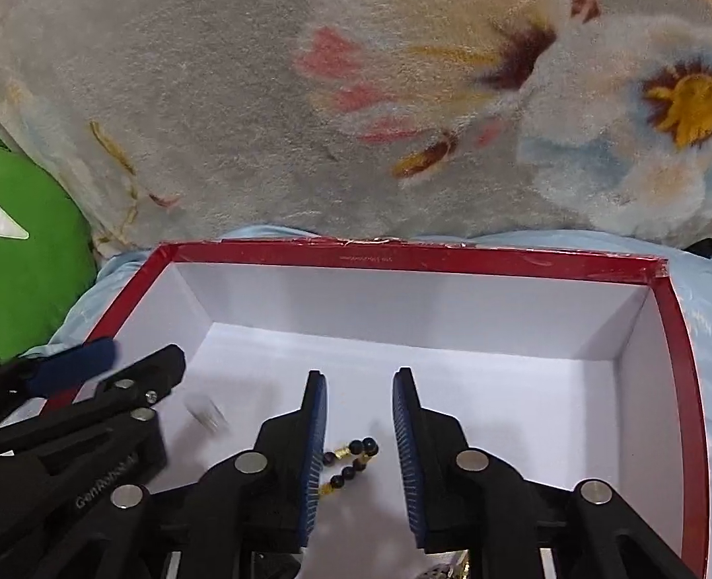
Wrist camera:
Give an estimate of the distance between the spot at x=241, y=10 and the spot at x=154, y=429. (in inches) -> They're about 9.5 inches apart.
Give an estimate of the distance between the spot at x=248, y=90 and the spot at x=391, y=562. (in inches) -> They're about 12.2 inches apart.
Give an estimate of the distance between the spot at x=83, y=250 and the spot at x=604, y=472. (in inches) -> They're about 23.1 inches apart.
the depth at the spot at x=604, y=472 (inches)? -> Around 7.1 inches.
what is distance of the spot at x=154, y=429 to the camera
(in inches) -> 4.1 inches.
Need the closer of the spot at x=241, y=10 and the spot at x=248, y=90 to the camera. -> Going with the spot at x=241, y=10.
